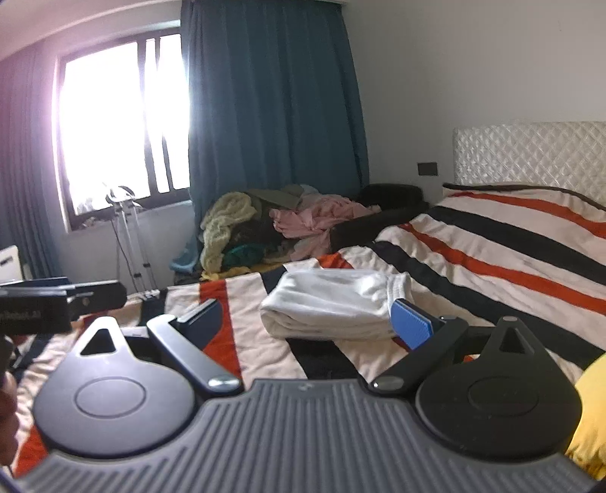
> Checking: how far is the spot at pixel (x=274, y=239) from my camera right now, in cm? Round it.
166 centimeters
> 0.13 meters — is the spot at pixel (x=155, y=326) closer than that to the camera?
Yes
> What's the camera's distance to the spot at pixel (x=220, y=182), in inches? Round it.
75 inches
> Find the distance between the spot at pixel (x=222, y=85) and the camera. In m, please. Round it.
1.79 meters
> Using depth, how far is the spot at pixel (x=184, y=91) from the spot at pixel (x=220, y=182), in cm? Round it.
80 centimeters
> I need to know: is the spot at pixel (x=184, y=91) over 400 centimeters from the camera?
No
